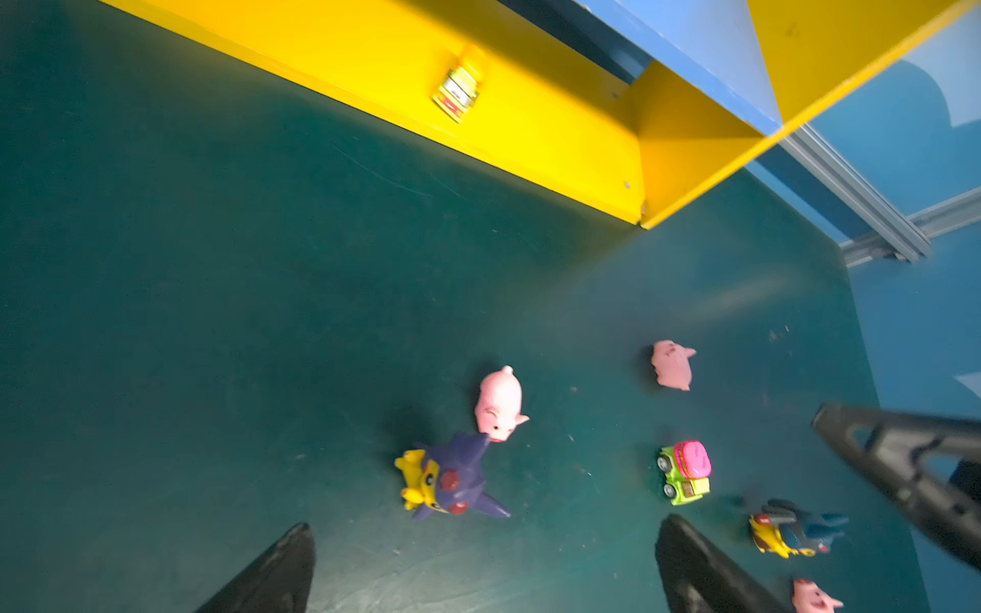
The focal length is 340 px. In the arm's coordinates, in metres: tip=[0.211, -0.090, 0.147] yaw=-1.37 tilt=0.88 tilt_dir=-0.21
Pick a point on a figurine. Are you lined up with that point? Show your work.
Figurine: pixel (441, 471)
Spot straight below the gripper: (381, 496)
Error right in the image ≈ 0.019 m
Error up in the image ≈ 0.014 m
Image right, in the arm's axes = (cos(yaw), sin(yaw)) = (cos(-1.37), sin(-1.37)) = (0.199, -0.980)
Image up, in the arm's axes = (-sin(yaw), cos(yaw)) = (0.980, 0.199)
Move = error right × image right + error up × image up = 0.019 × (0.199, -0.980) + 0.014 × (0.980, 0.199) = (0.018, -0.016) m
New position = tip + move = (0.211, -0.090) + (0.018, -0.016) = (0.229, -0.106) m
Length of the move = √(0.018² + (-0.016)²) = 0.024 m
Lined up (within 0.02 m)? 0.024 ≥ 0.02, so no
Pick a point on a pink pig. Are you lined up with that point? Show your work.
Pink pig: pixel (498, 405)
Spot straight below the gripper: (381, 496)
Error right in the image ≈ 0.069 m
Error up in the image ≈ 0.052 m
Image right, in the arm's axes = (cos(yaw), sin(yaw)) = (cos(-1.37), sin(-1.37)) = (0.199, -0.980)
Image up, in the arm's axes = (-sin(yaw), cos(yaw)) = (0.980, 0.199)
Move = error right × image right + error up × image up = 0.069 × (0.199, -0.980) + 0.052 × (0.980, 0.199) = (0.065, -0.057) m
New position = tip + move = (0.211, -0.090) + (0.065, -0.057) = (0.276, -0.147) m
Length of the move = √(0.065² + (-0.057)²) = 0.086 m
Lined up (within 0.02 m)? 0.086 ≥ 0.02, so no
